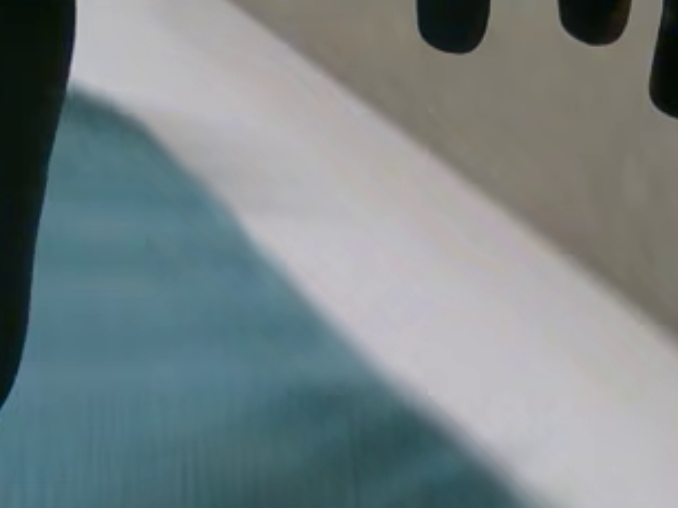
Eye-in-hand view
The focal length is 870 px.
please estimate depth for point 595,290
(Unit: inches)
That's 23.6 in.
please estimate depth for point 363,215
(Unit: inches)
That's 21.5 in.
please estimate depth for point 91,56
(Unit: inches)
That's 23.4 in.
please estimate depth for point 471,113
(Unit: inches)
That's 27.1 in.
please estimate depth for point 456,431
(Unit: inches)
That's 14.8 in.
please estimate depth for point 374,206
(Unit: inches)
That's 22.2 in.
